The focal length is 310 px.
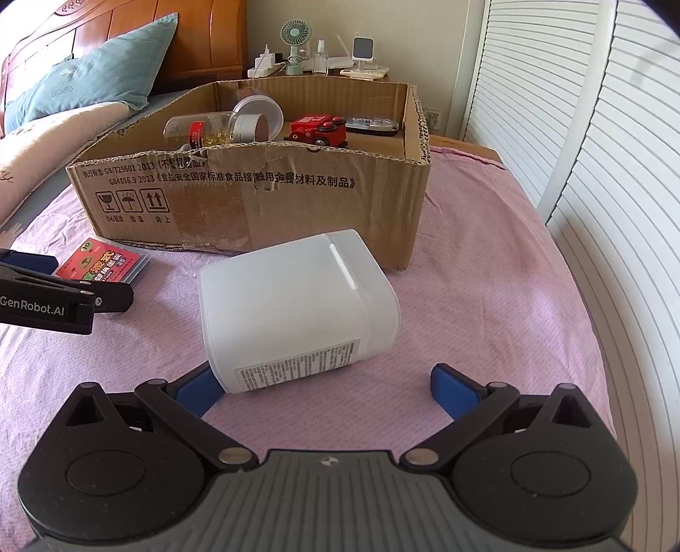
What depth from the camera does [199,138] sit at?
229mm

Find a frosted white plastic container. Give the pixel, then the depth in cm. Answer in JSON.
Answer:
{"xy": [297, 309], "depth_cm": 12.7}

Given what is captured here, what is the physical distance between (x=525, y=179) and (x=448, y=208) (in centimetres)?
56.6

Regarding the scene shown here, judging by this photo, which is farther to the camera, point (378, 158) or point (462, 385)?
point (378, 158)

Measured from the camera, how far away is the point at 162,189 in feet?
0.549

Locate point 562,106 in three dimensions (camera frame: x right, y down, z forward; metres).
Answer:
(0.469, -0.373, 0.424)

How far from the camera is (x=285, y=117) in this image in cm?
34.8

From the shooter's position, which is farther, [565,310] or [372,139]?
[372,139]

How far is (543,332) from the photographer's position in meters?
0.164

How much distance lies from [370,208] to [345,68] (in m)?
1.027

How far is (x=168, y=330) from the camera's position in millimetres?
164

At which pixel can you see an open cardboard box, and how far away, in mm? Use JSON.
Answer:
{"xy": [264, 204], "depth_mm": 166}

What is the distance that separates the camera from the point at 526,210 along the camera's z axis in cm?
25.9

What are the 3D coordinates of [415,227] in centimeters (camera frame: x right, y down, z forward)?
(4.6, -3.4, 16.3)

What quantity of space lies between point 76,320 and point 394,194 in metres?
0.165

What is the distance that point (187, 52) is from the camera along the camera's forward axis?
797 mm

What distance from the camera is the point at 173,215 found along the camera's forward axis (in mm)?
182

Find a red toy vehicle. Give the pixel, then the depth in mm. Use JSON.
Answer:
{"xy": [319, 129], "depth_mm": 255}

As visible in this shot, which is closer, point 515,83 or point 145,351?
point 145,351

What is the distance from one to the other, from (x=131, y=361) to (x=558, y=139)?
2.427 ft
